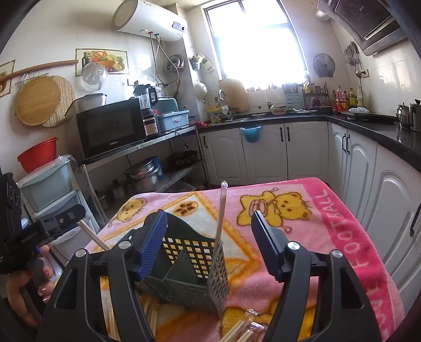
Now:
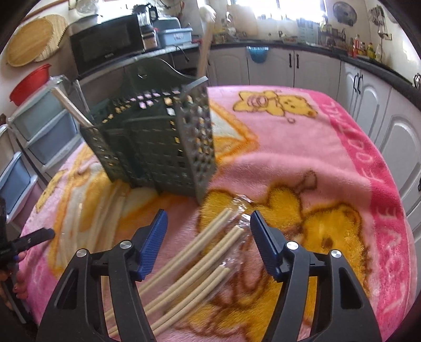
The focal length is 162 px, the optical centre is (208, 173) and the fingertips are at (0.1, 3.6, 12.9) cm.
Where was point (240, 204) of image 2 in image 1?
[249, 316]
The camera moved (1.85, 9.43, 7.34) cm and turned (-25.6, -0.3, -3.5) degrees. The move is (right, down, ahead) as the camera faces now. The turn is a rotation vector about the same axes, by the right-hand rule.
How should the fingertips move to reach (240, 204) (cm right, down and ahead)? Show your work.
In image 1: (249, 316)
Lens distortion: too large to triangulate
Depth ≈ 17.4 cm
Right of the camera ≈ 3.5 cm
Down from the camera ≈ 3.5 cm
Offset = (right, down, depth) − fingertips = (3.5, 3.5, 17.4) − (0.1, 3.6, 12.9) = (3.4, -0.1, 4.5) cm
Between the fingers? no
